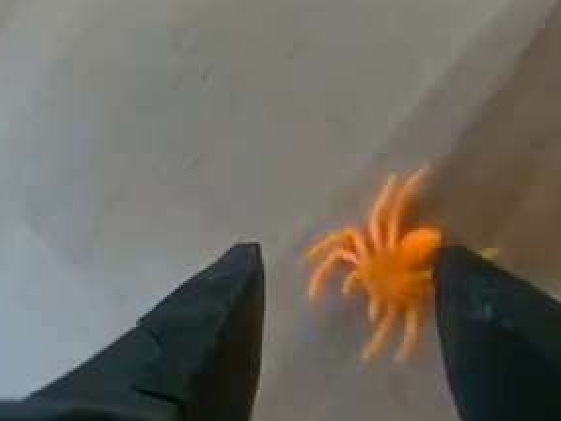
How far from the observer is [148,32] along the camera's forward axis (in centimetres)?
11.0

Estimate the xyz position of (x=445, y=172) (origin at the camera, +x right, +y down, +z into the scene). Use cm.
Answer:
(2.9, -0.7, 11.1)

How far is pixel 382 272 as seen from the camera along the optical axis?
4.62 inches

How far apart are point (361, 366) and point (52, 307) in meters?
0.062

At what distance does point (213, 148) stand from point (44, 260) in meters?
0.041

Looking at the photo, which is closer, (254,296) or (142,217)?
(254,296)

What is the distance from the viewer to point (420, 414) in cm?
12.6

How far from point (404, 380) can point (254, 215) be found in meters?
0.043

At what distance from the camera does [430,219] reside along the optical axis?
114mm

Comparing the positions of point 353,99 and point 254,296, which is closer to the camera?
point 254,296

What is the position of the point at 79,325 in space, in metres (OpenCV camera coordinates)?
(-0.040, 0.023, 0.129)

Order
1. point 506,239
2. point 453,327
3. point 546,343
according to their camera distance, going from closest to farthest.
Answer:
point 546,343, point 453,327, point 506,239

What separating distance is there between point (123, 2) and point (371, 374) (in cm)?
8.2

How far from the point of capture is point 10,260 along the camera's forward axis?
4.96 inches

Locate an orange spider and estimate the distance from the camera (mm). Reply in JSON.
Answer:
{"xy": [382, 264], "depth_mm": 117}

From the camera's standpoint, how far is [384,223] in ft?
0.376

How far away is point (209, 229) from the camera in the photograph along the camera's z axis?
11.9cm

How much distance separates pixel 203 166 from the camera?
0.380 feet
